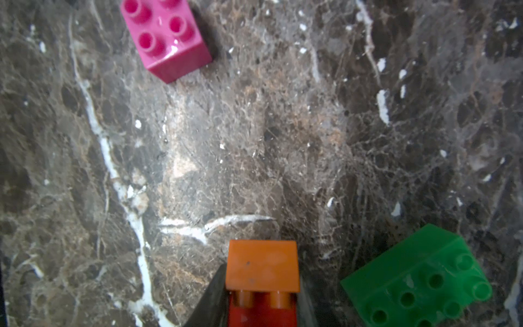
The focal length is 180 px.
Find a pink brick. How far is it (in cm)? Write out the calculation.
Location: (169, 43)
Edges: (136, 46), (194, 20)
Size in pixels = √((194 - 136)² + (46 - 20)²) = 64 px
Physical size ≈ 3.0 cm
Depth = focal length × physical size / size in pixels = 180 × 3.0 / 64 = 8.4 cm
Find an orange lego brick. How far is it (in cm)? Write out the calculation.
Location: (262, 262)
Edges: (227, 265), (298, 267)
Size in pixels = √((298 - 227)² + (267 - 265)²) = 71 px
Physical size ≈ 3.1 cm
Depth = focal length × physical size / size in pixels = 180 × 3.1 / 71 = 7.9 cm
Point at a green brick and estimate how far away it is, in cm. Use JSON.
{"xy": [414, 287], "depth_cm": 9.4}
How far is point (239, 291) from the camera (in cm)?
7.6
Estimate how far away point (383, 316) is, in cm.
9.4
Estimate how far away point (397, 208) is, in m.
0.112
